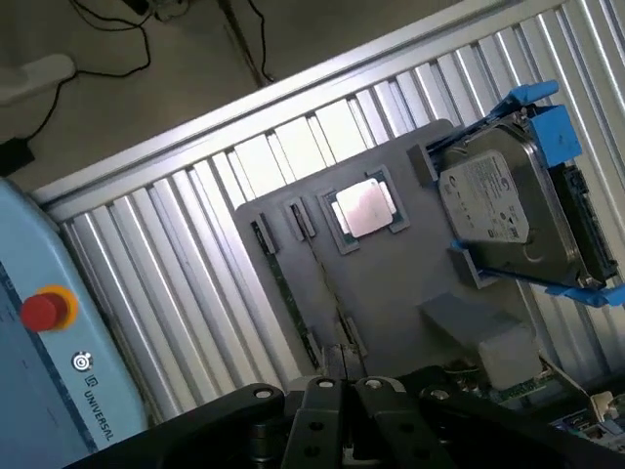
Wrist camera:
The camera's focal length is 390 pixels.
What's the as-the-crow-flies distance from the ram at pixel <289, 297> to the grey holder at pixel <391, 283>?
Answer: Approx. 9.1 cm.
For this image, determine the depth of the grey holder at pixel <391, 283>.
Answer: Approx. 34.2 cm.
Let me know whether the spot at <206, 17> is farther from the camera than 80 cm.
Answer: Yes.
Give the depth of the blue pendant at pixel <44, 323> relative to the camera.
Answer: Approx. 29.2 cm.
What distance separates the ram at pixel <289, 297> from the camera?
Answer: Approx. 34.2 cm.
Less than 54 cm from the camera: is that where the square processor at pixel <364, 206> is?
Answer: Yes.
